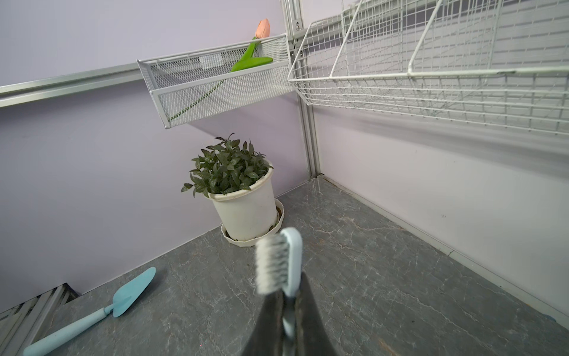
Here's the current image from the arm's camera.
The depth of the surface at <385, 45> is 353 millimeters.
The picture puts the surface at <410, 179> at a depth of 391 millimeters.
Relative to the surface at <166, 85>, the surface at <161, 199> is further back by 82 millimeters.
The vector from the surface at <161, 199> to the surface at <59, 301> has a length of 284 millimeters.
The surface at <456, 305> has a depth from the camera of 287 millimeters.
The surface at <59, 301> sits 441 millimeters from the camera.
